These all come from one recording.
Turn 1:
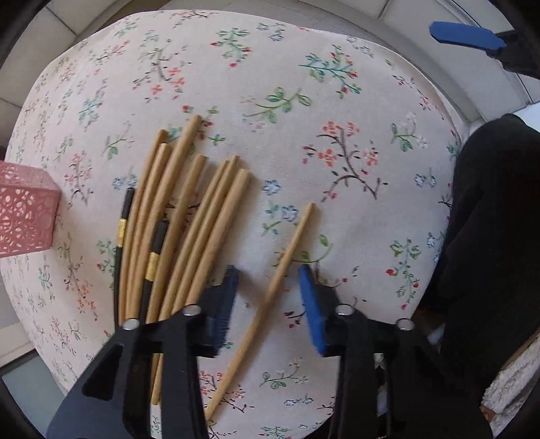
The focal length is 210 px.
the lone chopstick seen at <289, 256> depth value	0.119 m.
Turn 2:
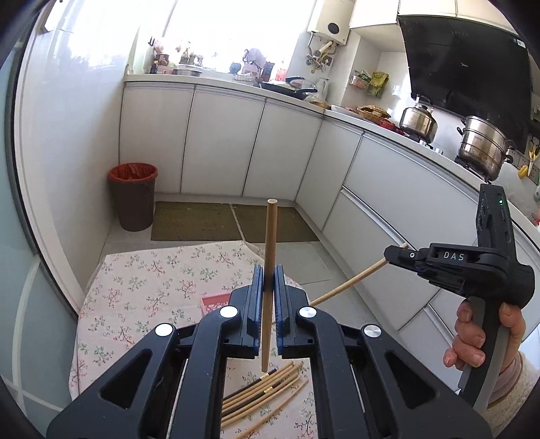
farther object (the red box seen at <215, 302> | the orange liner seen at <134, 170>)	The orange liner.
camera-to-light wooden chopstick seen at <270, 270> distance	0.119 m.
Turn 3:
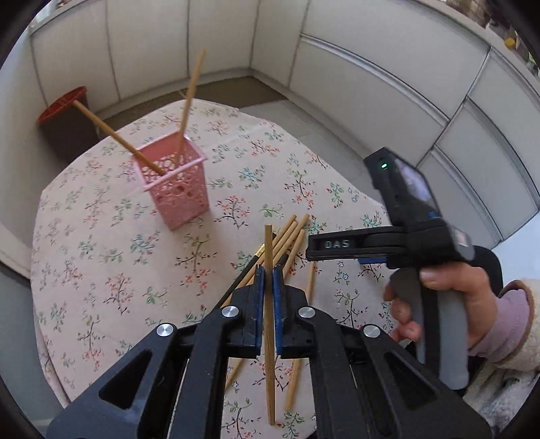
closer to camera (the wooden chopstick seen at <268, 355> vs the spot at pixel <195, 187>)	The wooden chopstick seen at <268, 355>.
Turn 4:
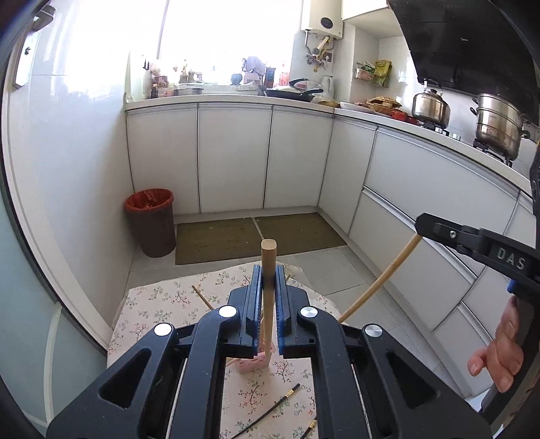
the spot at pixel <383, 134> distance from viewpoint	0.809 m.
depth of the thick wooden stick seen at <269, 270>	0.111 m.
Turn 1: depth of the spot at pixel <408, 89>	0.119 m.
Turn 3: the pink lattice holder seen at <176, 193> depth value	0.220 m.
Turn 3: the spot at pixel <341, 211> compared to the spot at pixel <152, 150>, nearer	The spot at pixel <152, 150>.
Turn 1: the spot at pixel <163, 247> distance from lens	0.120 m.
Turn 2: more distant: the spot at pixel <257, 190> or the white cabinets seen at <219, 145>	The spot at pixel <257, 190>.
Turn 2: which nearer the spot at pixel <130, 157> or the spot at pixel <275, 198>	The spot at pixel <130, 157>.
